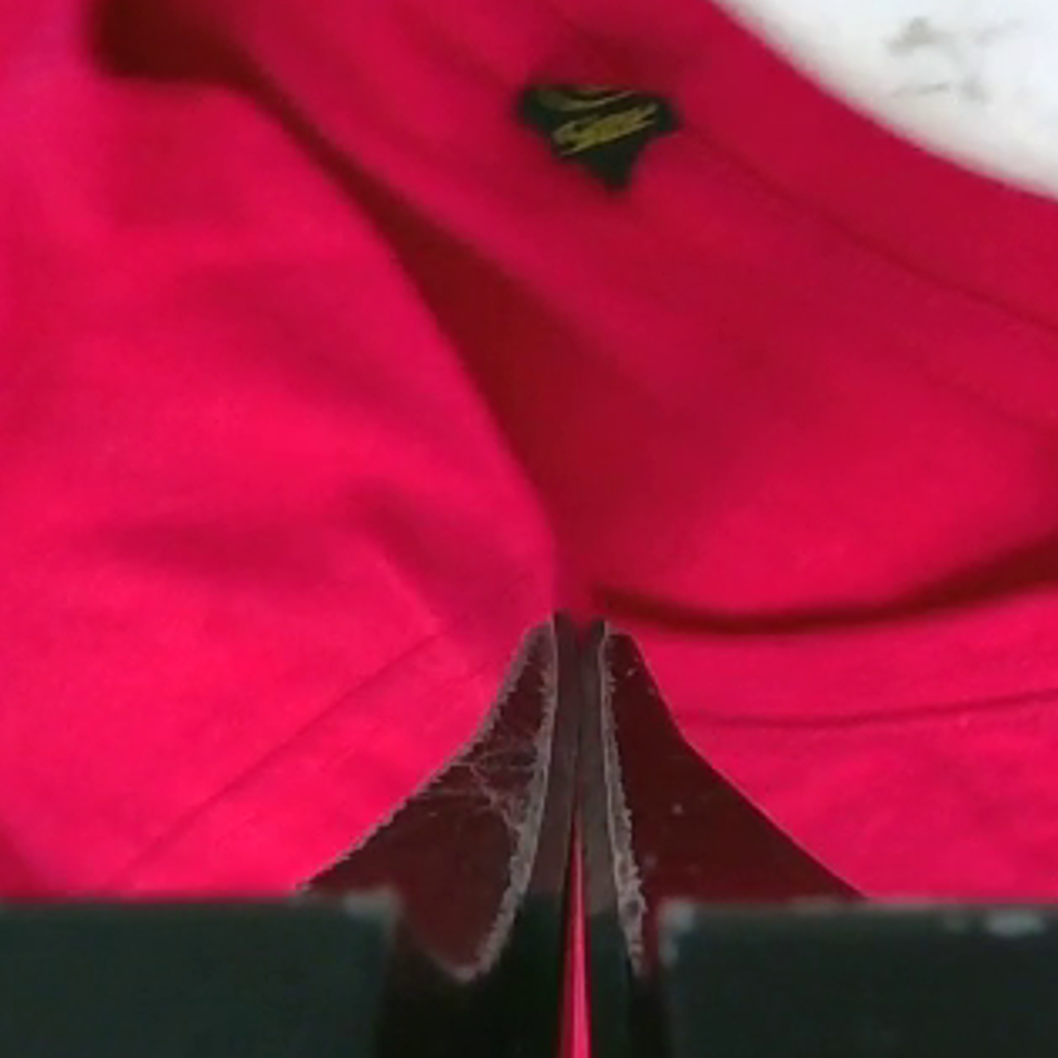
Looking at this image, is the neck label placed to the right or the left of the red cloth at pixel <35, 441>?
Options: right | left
right
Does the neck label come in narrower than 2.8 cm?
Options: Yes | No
Yes
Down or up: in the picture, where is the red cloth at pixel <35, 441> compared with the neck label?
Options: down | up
down
